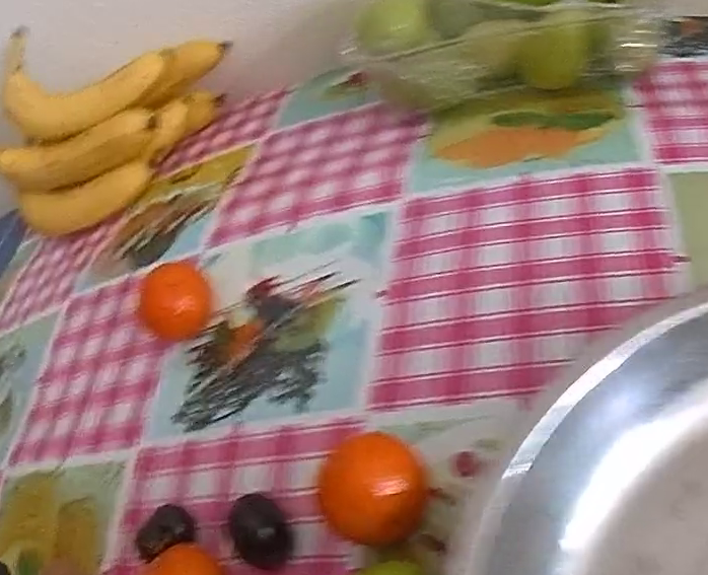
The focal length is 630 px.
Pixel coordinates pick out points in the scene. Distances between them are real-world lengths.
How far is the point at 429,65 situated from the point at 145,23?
0.950ft

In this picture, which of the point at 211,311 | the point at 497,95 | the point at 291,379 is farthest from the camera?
the point at 497,95

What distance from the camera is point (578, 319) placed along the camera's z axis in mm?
227

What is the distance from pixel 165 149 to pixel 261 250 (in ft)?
0.665

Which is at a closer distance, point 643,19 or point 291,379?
point 291,379

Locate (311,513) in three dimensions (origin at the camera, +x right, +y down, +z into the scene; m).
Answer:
(-0.017, 0.081, 0.218)

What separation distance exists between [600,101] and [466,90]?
7.5cm

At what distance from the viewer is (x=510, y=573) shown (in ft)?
0.498

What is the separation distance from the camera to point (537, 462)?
164 millimetres

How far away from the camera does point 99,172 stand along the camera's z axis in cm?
46.5

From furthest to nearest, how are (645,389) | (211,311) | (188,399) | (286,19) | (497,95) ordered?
1. (286,19)
2. (497,95)
3. (211,311)
4. (188,399)
5. (645,389)

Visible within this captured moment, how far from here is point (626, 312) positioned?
0.221 meters

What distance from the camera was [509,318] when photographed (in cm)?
24.1

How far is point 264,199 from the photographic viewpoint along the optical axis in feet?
1.228

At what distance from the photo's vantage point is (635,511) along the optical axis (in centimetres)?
16.6

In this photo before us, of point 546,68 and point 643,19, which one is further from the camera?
point 546,68

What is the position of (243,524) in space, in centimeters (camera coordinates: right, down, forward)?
(-4.0, 7.8, 20.2)

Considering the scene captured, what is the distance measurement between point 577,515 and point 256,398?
0.496ft

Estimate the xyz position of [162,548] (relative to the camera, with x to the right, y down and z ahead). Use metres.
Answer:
(-0.076, 0.090, 0.214)

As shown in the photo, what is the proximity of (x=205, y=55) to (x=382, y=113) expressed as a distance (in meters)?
0.169

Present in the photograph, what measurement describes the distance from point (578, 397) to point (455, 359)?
72 mm

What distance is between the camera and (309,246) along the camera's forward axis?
1.063ft

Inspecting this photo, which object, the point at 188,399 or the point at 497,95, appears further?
the point at 497,95
